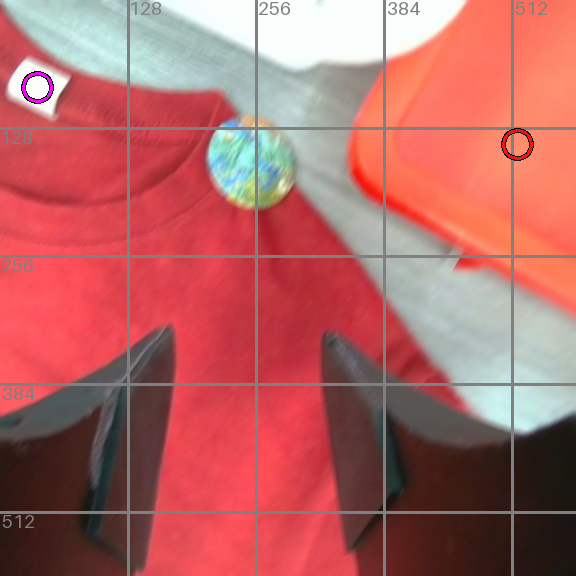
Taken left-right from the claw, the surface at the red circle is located 13 cm right.
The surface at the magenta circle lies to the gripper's left.
